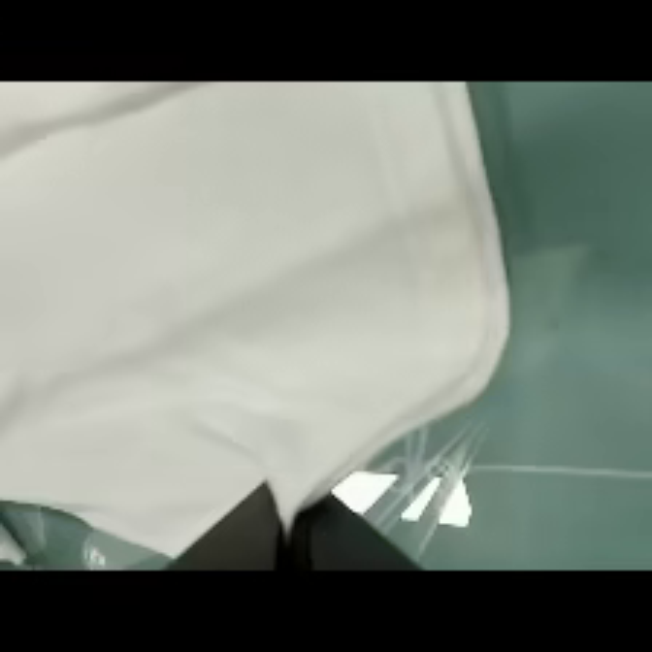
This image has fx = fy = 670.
> For this image, determine the depth of the point at <438, 237>. Tell me briefly.
From the viewpoint of this photo, the point at <438, 237> is 195 millimeters away.
> For this image, determine the depth of the point at <443, 382>. Tell me briefly.
From the viewpoint of this photo, the point at <443, 382> is 214 millimeters away.
> For this image, determine the depth of the point at <222, 141>. Tell me briefly.
From the viewpoint of this photo, the point at <222, 141> is 213 millimeters away.
> For this image, determine the depth of the point at <487, 176>. Tell me briefly.
From the viewpoint of this photo, the point at <487, 176> is 178 millimeters away.
> For this image, determine the depth of the point at <638, 406>. Tell me briefly.
From the viewpoint of this photo, the point at <638, 406> is 181 millimeters away.
